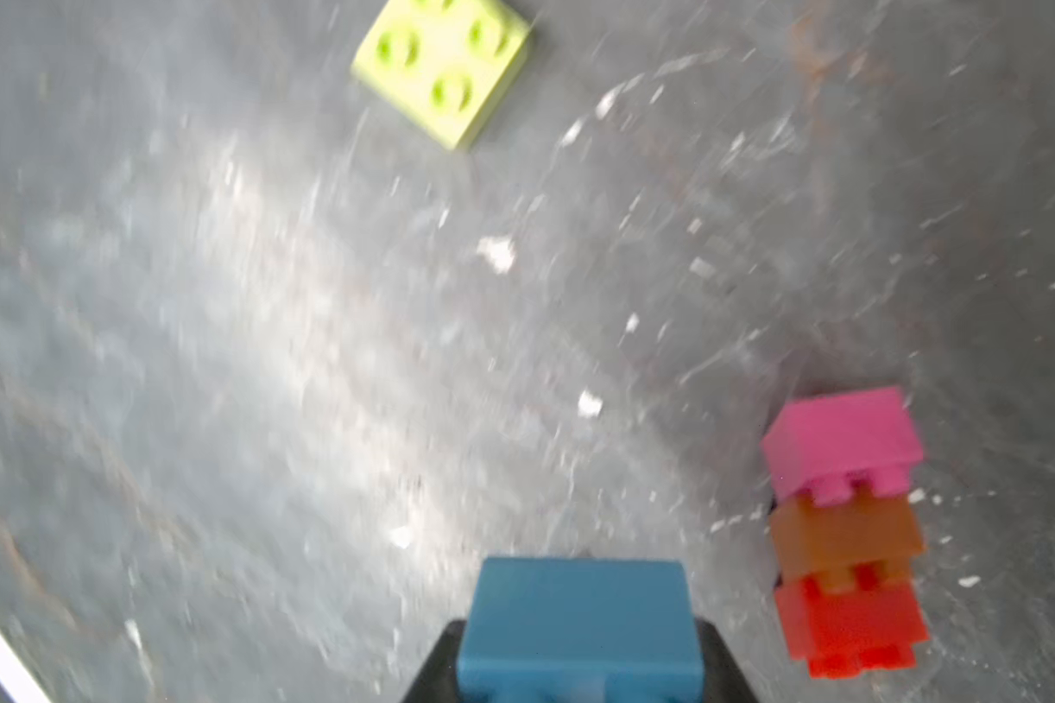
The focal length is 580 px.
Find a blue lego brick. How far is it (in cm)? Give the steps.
Pixel: (581, 668)
Edges: (461, 695), (702, 695)
Apparent span = 702 - 461 = 241 px
Real span ≈ 3.1 cm
Depth = focal length * real span / apparent span = 580 * 3.1 / 241 = 7.5 cm
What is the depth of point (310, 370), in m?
0.176
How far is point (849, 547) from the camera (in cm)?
15.7
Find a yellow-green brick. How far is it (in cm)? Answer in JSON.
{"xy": [443, 49], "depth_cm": 14.6}
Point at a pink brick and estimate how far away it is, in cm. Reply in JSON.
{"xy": [846, 438], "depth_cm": 15.5}
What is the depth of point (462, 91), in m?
0.145
